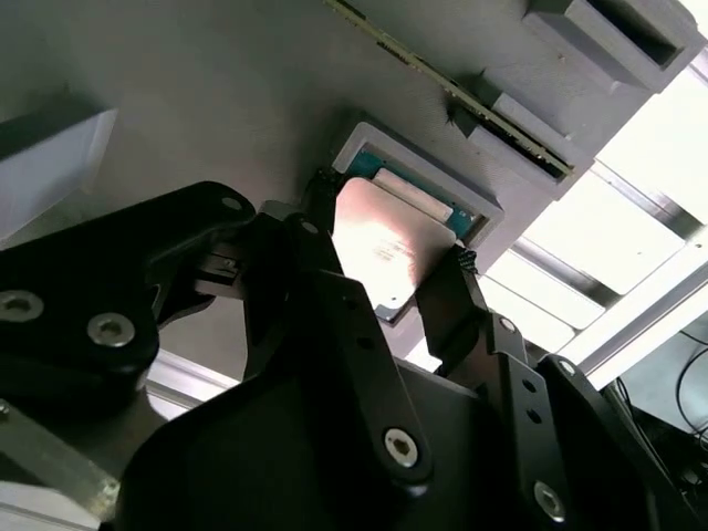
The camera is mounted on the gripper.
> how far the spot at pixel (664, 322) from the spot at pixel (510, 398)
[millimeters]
151 mm.
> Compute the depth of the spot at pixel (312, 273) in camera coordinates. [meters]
0.090 m.
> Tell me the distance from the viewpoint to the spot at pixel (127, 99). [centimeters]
13.8 cm.
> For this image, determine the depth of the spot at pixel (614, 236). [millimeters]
170 mm.
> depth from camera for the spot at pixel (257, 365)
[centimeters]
9.5 cm.
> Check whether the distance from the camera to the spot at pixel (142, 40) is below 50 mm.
Nope.
